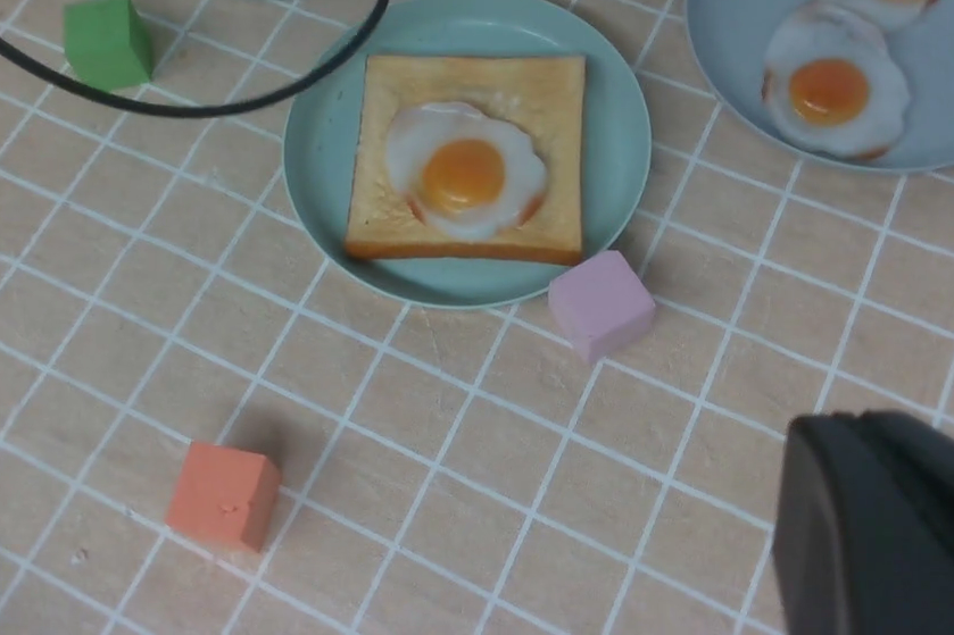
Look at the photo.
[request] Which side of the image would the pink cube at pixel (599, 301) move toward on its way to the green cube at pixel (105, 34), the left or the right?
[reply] left
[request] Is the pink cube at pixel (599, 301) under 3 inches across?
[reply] yes
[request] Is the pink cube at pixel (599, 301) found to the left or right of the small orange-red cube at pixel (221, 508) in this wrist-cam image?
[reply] right
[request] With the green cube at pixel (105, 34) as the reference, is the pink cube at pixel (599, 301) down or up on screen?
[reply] down
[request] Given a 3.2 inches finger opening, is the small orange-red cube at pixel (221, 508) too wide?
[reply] no
